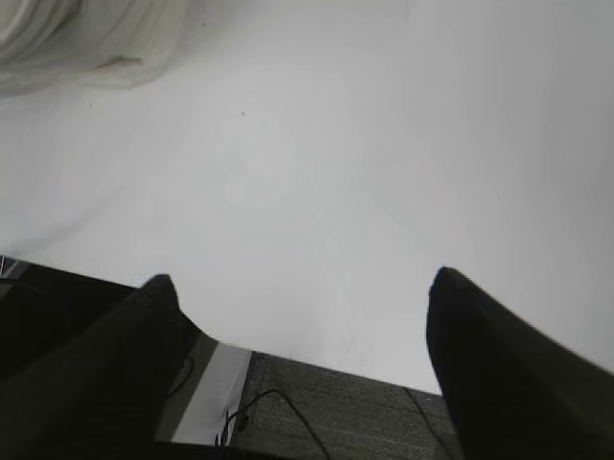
[INFO] camera-to-spot at pixel (363,243) distance: 28.3 cm.
[INFO] distance from camera to the spot at pixel (387,16): 25.9 cm.
[INFO] depth to the spot at pixel (378,369): 29.8 cm.
[INFO] the spot at pixel (387,16) distance from the spot at pixel (406,398): 117.0 cm.
[INFO] the spot at pixel (247,215) depth estimate: 28.3 cm.
[INFO] camera depth of the spot at pixel (406,398): 124.4 cm.
[INFO] depth at the spot at pixel (470,197): 27.6 cm.
